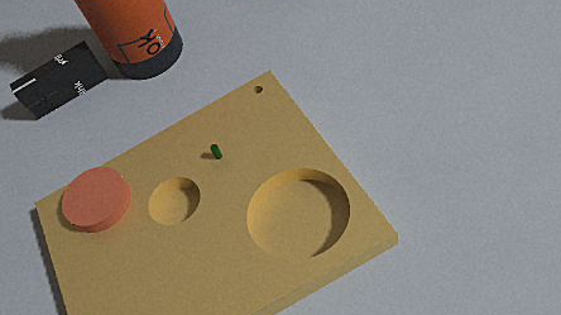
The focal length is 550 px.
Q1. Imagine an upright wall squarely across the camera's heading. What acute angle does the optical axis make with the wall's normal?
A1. approx. 54°

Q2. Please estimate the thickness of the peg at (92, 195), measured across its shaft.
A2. approx. 3.5 cm

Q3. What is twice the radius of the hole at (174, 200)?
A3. approx. 2.8 cm

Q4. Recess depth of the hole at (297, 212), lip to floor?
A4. approx. 1.0 cm

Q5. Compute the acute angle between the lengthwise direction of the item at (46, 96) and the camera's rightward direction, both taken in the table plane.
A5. approx. 30°

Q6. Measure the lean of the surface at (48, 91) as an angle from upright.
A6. approx. 0°

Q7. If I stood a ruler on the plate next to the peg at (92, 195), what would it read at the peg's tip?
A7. approx. 0.8 cm

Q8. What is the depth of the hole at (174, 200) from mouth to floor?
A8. approx. 1.1 cm

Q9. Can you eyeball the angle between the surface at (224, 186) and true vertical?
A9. approx. 90°

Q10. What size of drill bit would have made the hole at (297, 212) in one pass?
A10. approx. 4.8 cm

